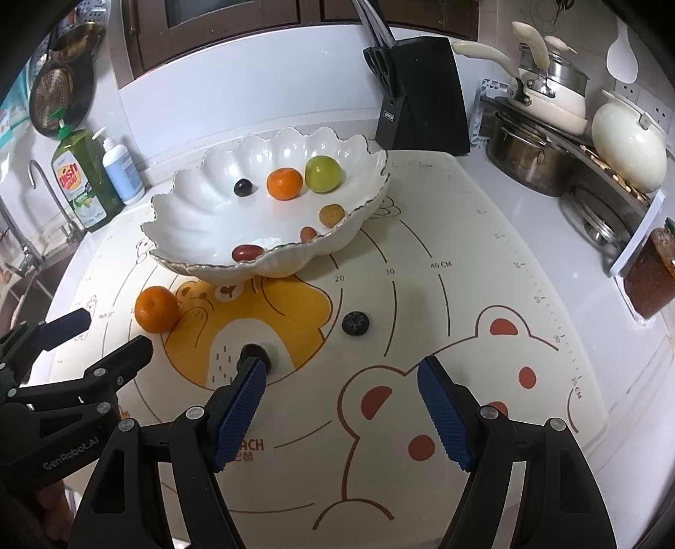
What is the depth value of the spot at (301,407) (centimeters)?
17.6 cm
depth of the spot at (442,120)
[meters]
0.349 m
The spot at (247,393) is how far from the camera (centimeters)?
9.2 cm
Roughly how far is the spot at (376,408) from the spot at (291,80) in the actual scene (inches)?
20.2 in
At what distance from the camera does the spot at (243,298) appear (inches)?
9.3 in
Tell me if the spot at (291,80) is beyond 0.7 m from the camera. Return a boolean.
False
